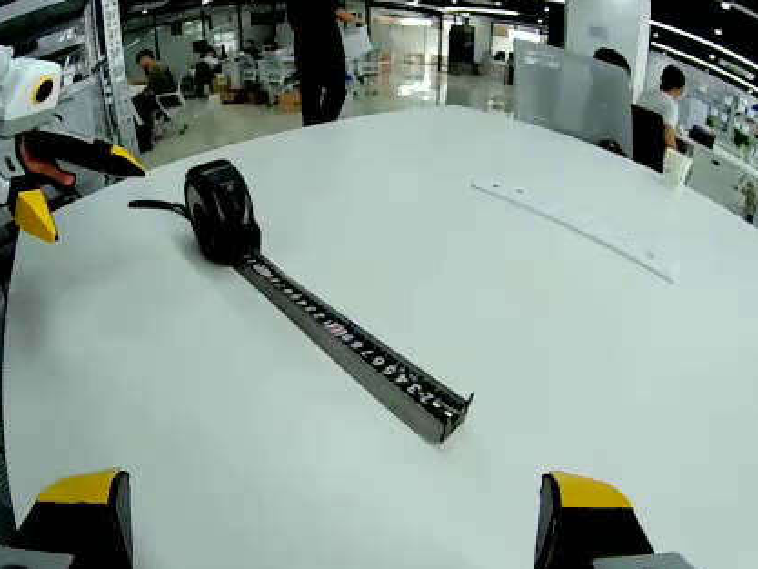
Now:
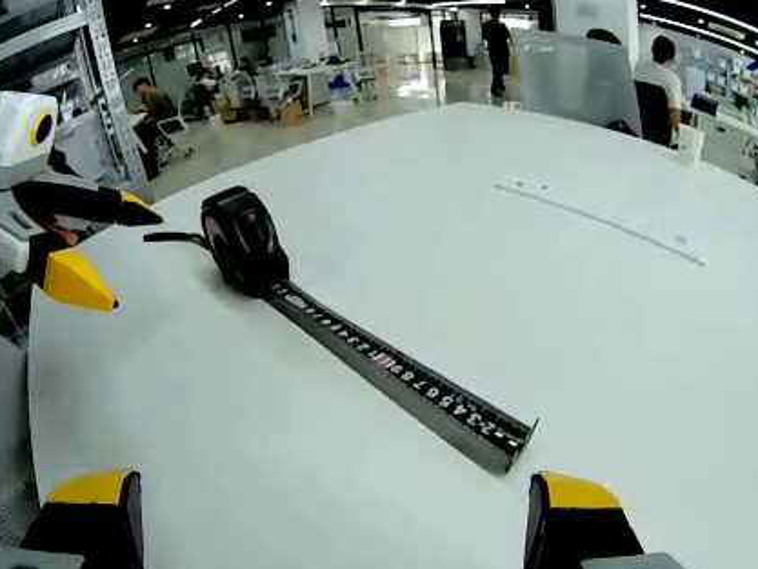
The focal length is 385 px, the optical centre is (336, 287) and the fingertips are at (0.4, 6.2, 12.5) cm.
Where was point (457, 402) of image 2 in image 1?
[399, 372]
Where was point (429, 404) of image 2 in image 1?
[374, 372]
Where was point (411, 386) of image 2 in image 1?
[359, 354]
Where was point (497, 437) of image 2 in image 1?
[434, 407]
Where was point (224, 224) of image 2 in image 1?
[204, 193]
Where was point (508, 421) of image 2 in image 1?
[446, 393]
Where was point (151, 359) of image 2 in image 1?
[124, 314]
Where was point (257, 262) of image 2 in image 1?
[231, 232]
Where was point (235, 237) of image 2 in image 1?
[213, 206]
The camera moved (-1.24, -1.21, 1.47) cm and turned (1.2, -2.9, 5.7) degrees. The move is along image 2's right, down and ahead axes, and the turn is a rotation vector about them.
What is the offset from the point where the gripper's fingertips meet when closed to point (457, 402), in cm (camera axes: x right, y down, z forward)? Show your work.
In image 1: (399, 372)
Lens distortion: too large to triangulate
Depth ≈ 19.6 cm
Right of the camera ≈ 6.6 cm
Down from the camera ≈ 6.3 cm
From the fingertips = (right, down, depth) − fingertips = (6.6, 6.3, 19.6) − (0.4, 6.2, 12.5) = (6.2, 0.1, 7.1) cm
If I closed now, would that point be between the fingertips? no
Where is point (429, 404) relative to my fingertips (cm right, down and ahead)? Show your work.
In image 1: (374, 372)
Lens distortion: too large to triangulate
Depth ≈ 19.7 cm
Right of the camera ≈ 5.1 cm
Down from the camera ≈ 6.3 cm
From the fingertips = (right, down, depth) − fingertips = (5.1, 6.3, 19.7) − (0.4, 6.2, 12.5) = (4.7, 0.1, 7.2) cm
If I closed now, would that point be between the fingertips? no
